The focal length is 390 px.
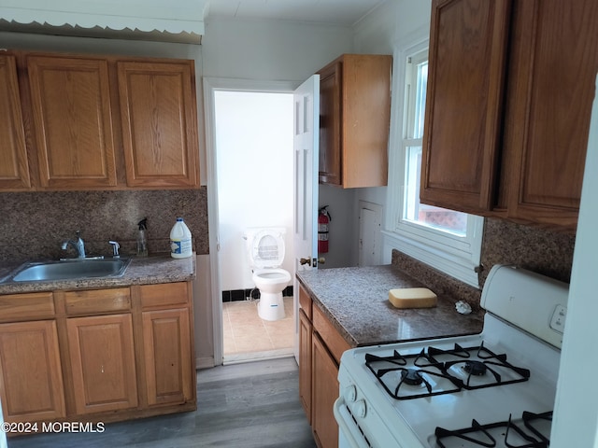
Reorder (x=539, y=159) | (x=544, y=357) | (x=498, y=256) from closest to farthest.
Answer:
(x=539, y=159), (x=544, y=357), (x=498, y=256)

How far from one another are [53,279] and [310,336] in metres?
1.52

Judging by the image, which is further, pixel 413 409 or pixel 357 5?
pixel 357 5

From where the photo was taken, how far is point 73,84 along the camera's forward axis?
2143mm

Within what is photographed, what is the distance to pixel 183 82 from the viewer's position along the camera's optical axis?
227 cm

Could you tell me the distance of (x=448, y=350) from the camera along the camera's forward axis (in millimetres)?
1299

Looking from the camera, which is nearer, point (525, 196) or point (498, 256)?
point (525, 196)

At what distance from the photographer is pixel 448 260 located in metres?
1.80

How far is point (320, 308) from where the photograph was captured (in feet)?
5.71

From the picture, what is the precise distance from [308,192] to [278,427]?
138cm

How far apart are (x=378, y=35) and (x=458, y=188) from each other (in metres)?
1.53

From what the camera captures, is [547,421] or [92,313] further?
[92,313]

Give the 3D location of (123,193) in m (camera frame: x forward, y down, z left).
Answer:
(2.57, -0.20, 1.16)

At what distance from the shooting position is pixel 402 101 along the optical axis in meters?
2.16

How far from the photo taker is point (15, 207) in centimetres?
244

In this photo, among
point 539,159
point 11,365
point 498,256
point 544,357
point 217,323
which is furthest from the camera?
point 217,323

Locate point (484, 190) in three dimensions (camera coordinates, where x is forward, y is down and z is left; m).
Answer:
(1.13, -0.10, -0.54)

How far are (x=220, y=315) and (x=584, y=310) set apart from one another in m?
2.65

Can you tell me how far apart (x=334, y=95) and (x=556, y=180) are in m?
1.56

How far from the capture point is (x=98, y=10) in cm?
200

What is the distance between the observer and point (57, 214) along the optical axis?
2502mm

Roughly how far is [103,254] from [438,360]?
220 centimetres

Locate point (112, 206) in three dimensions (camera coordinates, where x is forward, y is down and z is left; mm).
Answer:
(2570, -114, 1230)
